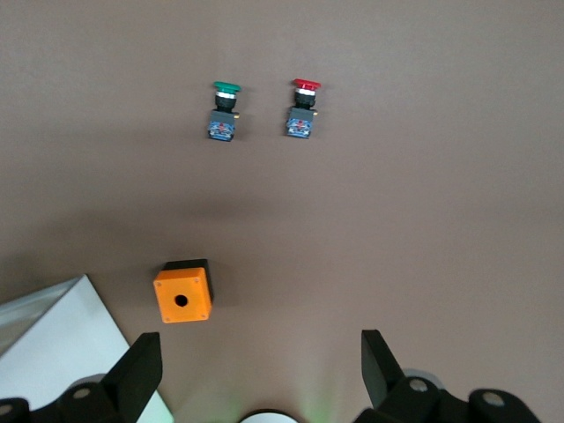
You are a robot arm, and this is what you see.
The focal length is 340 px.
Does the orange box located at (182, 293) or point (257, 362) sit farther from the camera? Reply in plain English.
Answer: Of the orange box located at (182, 293) and point (257, 362), the camera is farther from point (257, 362).
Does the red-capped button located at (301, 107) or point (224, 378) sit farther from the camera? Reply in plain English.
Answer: Of the red-capped button located at (301, 107) and point (224, 378), the camera is farther from point (224, 378).
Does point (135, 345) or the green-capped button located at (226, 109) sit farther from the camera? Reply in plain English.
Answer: Of point (135, 345) and the green-capped button located at (226, 109), the camera is farther from the green-capped button located at (226, 109).
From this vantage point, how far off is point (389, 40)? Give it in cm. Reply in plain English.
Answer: The depth of point (389, 40) is 47.2 cm.
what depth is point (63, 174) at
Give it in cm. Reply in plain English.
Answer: In camera coordinates, point (63, 174) has a depth of 52.6 cm.
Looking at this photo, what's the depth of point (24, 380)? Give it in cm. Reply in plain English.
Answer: From where the picture was taken, point (24, 380) is about 40.6 cm away.
